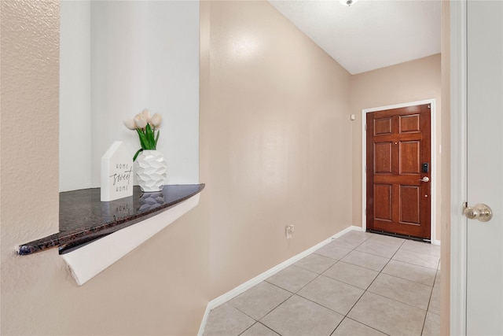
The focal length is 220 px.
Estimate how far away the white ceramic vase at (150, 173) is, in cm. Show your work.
Opposite edges: (150, 149), (150, 192)
True size ≈ 19.9 cm
Size in the image = 192 − 149 = 43 px
Depth = focal length × true size / size in the image = 220 × 19.9 / 43 = 101.8 cm
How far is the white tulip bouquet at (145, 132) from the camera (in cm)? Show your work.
Opposite edges: (136, 114), (136, 159)
True size ≈ 22.3 cm
Size in the image = 159 − 114 = 45 px
Depth = focal length × true size / size in the image = 220 × 22.3 / 45 = 109.0 cm
